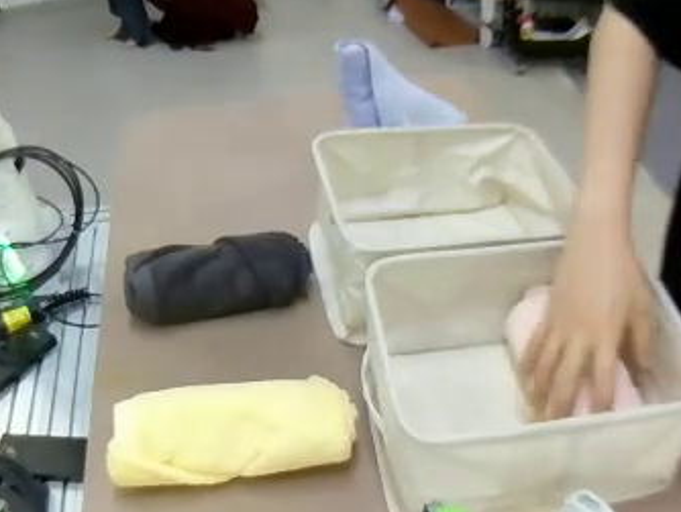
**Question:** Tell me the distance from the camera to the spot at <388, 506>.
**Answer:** Approximately 25.3 inches.

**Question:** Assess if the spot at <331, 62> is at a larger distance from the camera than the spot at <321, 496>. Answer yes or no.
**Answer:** Yes.

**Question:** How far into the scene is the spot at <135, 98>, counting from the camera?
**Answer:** Approximately 124.1 inches.

